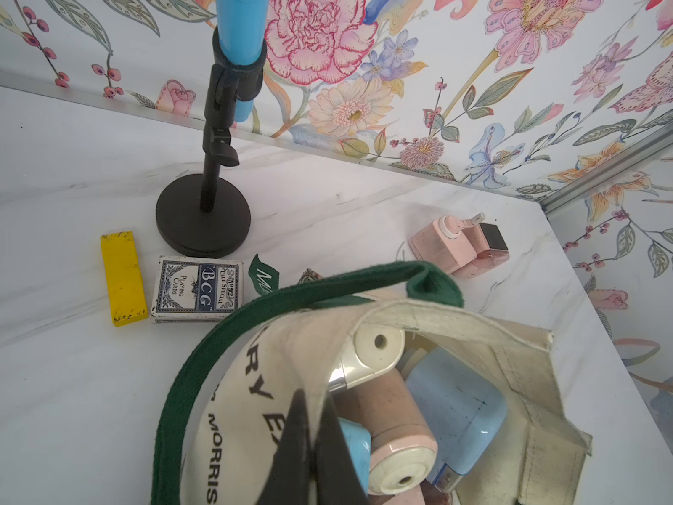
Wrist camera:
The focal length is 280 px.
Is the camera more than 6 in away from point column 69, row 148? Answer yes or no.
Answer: Yes.
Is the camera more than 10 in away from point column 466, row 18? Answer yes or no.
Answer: Yes.
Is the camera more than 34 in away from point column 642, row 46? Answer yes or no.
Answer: No.
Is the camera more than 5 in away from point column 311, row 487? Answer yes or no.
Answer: No.
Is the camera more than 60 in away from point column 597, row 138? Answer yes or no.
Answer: No.
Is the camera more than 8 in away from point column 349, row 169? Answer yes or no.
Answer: Yes.
